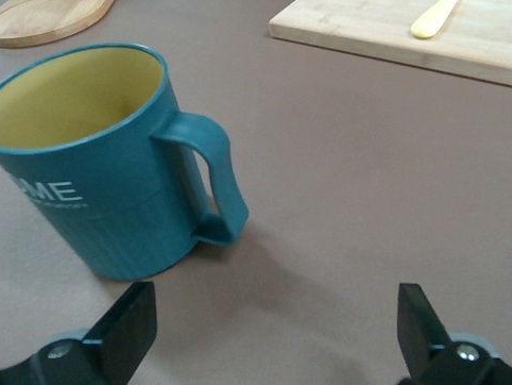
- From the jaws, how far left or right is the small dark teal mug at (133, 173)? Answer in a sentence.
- Measured left/right from the fingertips, the small dark teal mug at (133, 173) sits 6.1 cm to the left.
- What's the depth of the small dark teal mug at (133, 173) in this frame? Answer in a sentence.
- The range from the camera to the small dark teal mug at (133, 173) is 17.2 cm.
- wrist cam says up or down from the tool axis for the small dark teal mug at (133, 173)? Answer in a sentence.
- In image space, the end effector points at the small dark teal mug at (133, 173) after moving up.
